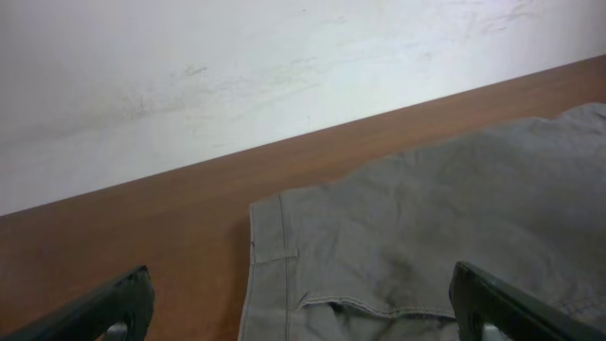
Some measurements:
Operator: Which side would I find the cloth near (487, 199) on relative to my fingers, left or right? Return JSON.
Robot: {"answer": "right"}
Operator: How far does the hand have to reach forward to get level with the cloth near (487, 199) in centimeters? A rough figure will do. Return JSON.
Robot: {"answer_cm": 21}
